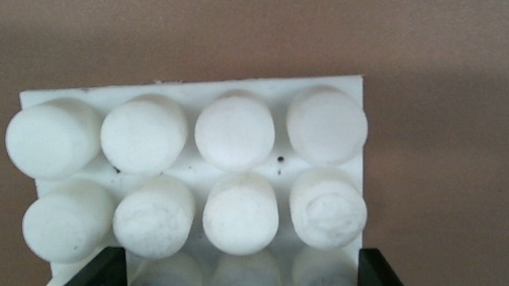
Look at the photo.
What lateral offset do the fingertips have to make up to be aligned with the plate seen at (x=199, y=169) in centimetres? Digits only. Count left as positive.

1.7

